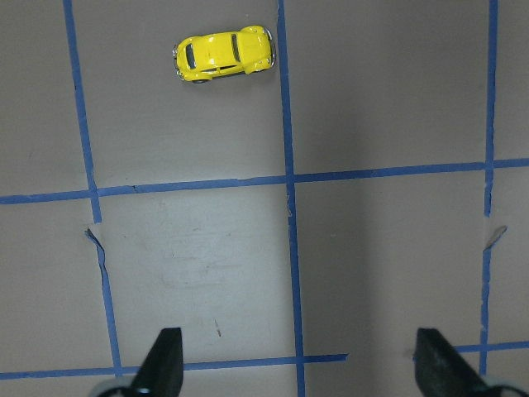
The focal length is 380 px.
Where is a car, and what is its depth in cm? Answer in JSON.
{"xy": [204, 58], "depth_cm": 41.3}
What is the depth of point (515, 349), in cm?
50.2
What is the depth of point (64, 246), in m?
0.483
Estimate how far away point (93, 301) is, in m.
0.495
